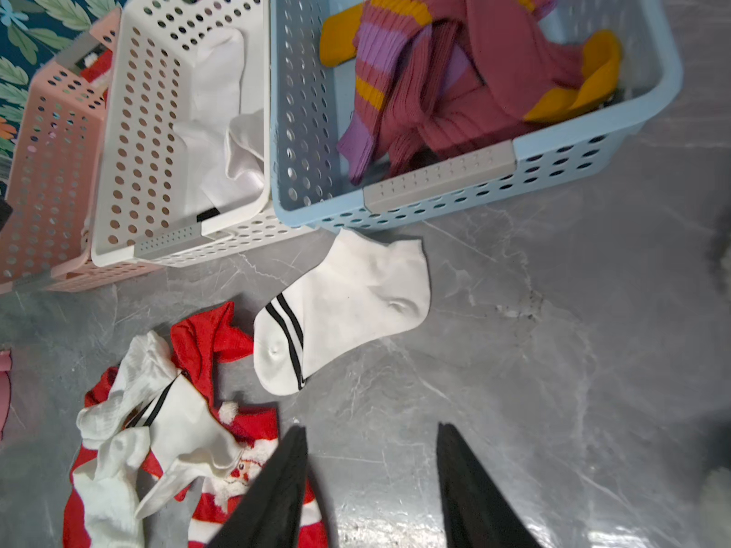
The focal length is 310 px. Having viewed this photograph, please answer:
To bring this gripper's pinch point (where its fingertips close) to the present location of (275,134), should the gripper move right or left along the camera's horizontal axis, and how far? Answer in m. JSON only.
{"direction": "left", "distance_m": 0.063}

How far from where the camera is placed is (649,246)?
0.187m

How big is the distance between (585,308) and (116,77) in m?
0.476

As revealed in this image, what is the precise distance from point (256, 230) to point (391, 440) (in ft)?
0.624

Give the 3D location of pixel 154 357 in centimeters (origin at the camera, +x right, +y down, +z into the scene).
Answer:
(-21.8, 8.0, 31.7)

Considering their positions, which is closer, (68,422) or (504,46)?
(504,46)

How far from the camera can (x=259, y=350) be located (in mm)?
279

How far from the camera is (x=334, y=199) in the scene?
18.4 centimetres

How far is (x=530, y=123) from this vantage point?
18.4cm

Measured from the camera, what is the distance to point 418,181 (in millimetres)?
163

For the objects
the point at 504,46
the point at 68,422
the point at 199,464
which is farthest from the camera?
the point at 68,422

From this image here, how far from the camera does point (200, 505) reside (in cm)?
27.0

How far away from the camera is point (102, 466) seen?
28.6cm

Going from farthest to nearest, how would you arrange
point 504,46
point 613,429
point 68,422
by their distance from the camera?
point 68,422, point 504,46, point 613,429

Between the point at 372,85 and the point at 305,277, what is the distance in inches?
6.11

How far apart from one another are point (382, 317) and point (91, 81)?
20.42 inches

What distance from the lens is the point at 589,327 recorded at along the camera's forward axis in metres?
0.193

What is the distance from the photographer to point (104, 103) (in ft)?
1.515

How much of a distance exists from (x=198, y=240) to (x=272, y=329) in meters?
0.098

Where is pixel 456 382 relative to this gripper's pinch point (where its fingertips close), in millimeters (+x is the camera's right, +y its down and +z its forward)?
(64, 23, 123)

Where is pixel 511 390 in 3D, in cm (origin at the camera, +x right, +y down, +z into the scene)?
(9.6, 7.1, 20.5)

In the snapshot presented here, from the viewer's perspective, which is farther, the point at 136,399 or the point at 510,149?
the point at 136,399

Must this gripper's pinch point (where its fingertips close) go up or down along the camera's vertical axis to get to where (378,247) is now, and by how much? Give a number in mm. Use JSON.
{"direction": "up", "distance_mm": 68}

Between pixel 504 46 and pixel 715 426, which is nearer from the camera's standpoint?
pixel 715 426

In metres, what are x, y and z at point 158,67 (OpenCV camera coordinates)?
(-0.252, -0.234, 0.364)

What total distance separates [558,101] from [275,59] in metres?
0.193

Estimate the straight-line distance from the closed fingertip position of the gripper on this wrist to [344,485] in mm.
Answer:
176
